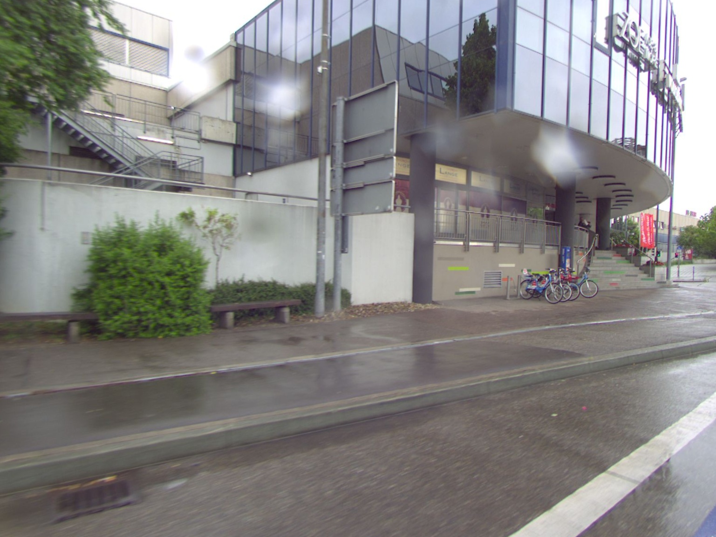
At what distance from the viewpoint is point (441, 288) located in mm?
14850

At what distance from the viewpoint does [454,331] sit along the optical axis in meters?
9.56

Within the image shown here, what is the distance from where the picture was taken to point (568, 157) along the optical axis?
16.7 metres

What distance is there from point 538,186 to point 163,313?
19707mm

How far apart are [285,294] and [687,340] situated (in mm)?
8211

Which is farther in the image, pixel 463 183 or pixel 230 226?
pixel 463 183

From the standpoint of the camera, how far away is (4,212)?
8.42 metres

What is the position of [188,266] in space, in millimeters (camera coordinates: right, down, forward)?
(-3176, -44, 8824)

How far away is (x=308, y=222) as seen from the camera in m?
12.2

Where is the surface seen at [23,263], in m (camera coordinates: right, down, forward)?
(-5.99, -0.09, 8.50)

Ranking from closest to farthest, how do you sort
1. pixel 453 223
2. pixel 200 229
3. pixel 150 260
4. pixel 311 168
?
pixel 150 260 < pixel 200 229 < pixel 453 223 < pixel 311 168

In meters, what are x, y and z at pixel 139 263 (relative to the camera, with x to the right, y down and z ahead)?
(-3.82, -0.08, 8.26)

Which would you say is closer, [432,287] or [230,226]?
[230,226]

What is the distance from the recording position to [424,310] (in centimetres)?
1220

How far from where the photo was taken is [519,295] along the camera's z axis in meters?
16.0

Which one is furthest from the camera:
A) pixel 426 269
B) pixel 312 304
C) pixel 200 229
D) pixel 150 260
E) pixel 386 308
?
pixel 426 269

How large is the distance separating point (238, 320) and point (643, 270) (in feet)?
76.0

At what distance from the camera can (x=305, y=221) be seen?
12.1 meters

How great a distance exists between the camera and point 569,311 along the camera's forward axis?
12.8 m

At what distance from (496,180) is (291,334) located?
14.2 m

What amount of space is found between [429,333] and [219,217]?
4952 mm

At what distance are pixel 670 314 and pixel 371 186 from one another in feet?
31.5

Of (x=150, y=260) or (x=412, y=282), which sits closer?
(x=150, y=260)
